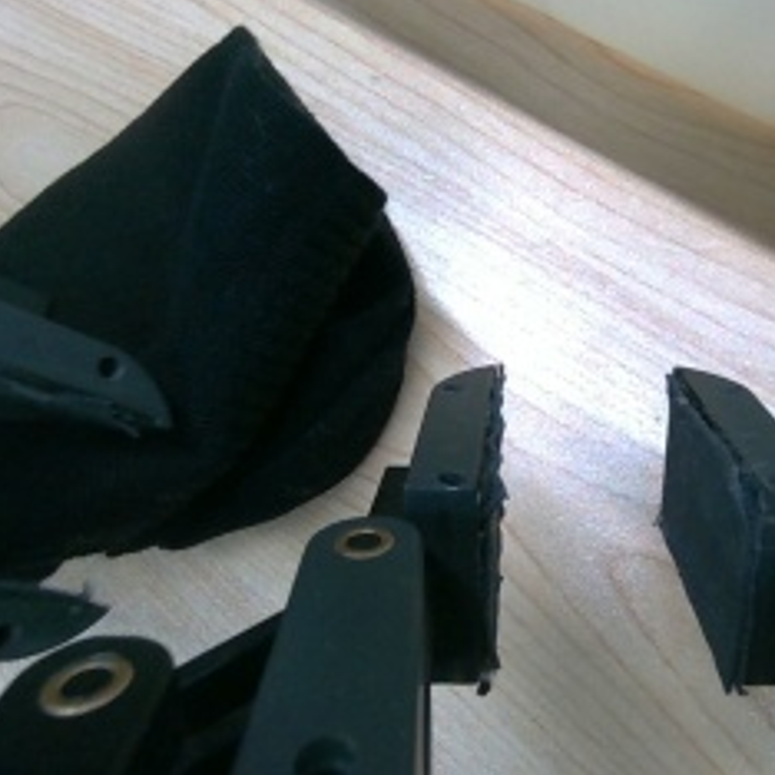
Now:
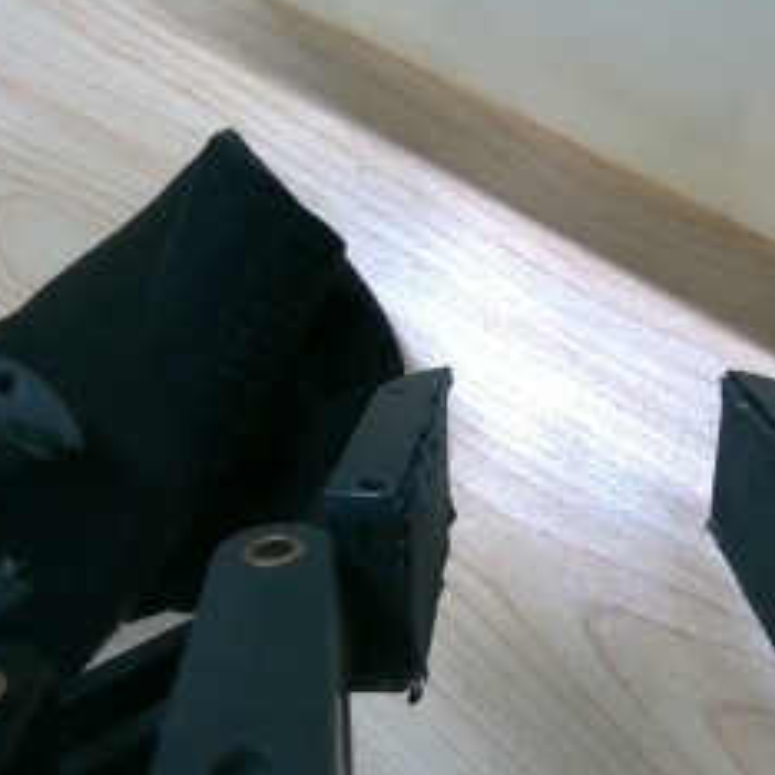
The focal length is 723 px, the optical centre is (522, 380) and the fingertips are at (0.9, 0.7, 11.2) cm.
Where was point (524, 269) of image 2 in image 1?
[552, 187]
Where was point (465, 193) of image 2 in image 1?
[488, 105]
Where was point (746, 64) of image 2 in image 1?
out of view
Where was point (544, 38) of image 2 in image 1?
out of view
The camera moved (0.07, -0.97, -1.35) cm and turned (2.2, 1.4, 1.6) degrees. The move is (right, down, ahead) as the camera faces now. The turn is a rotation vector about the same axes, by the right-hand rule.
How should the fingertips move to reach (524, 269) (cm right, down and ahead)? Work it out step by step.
Match in image 1: (552, 187)
Lens distortion: small
Corrected for the turn = (552, 187) rotated by (-2.2, -1.4, -1.6) degrees = (529, 216)
Disparity in y = 216 - 269 = -53 px
Pixels from centre = 216 - 380 = -164 px
Depth = (focal length · move down - pixels from centre · move ahead) / disparity = (723 · (-0.97) - (-164) · (-1.35)) / (-53) = (-701.31 - 221.4) / (-53) = -922.71 / (-53) = 17.4 cm
Right of the camera = (x - centre x) · depth / focal length = (524 - 522) · 17.4 / 723 = 0.0 cm
Down from the camera = (y - centre y) · depth / focal length = (269 - 380) · 17.4 / 723 = -2.7 cm
Offset = (right, down, depth) - fingertips = (0.0, -2.7, 17.4) - (0.9, 0.7, 11.2) = (-0.9, -3.4, 6.2) cm
Between the fingers? no
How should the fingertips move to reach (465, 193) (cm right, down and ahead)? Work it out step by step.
Match in image 1: (488, 105)
Lens distortion: small
Corrected for the turn = (488, 105) rotated by (-2.2, -1.4, -1.6) degrees = (464, 137)
Disparity in y = 137 - 193 = -56 px
Pixels from centre = 137 - 380 = -243 px
Depth = (focal length · move down - pixels from centre · move ahead) / disparity = (723 · (-0.97) - (-243) · (-1.35)) / (-56) = (-701.31 - 328.05) / (-56) = -1029.36 / (-56) = 18.4 cm
Right of the camera = (x - centre x) · depth / focal length = (465 - 522) · 18.4 / 723 = -1.5 cm
Down from the camera = (y - centre y) · depth / focal length = (193 - 380) · 18.4 / 723 = -4.8 cm
Offset = (right, down, depth) - fingertips = (-1.5, -4.8, 18.4) - (0.9, 0.7, 11.2) = (-2.4, -5.5, 7.2) cm
Between the fingers? no
